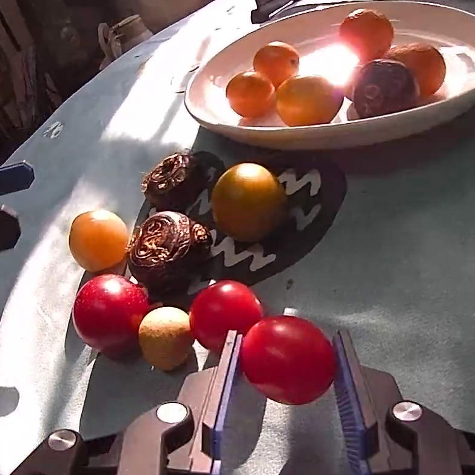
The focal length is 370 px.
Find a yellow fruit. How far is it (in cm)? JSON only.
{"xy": [246, 195], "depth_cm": 17.8}
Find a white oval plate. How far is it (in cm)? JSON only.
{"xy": [472, 47], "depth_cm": 25.3}
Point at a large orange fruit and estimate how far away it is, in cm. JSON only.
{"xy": [364, 31], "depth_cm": 25.8}
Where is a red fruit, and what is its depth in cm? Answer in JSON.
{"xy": [111, 307], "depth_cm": 15.5}
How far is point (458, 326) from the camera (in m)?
0.134
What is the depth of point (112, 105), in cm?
40.0
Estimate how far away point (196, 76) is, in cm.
29.3
